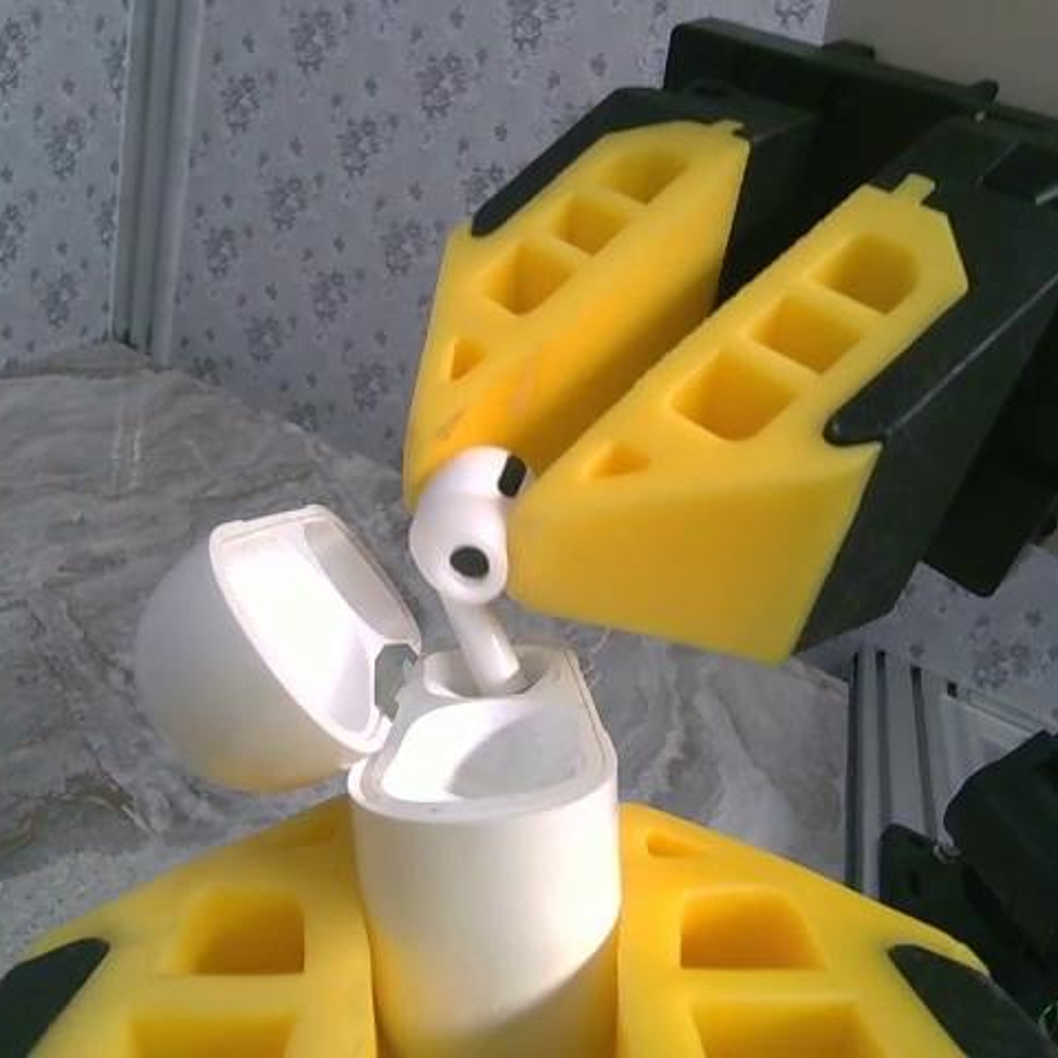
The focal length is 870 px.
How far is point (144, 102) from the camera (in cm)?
73.5
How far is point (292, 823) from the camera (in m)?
0.08
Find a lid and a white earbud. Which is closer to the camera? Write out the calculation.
Lid: at (274, 633), depth ~ 6.2 cm
White earbud: at (463, 508), depth ~ 9.6 cm
Compare the depths: 6.2 < 9.6
Answer: lid
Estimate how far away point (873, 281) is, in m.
0.10
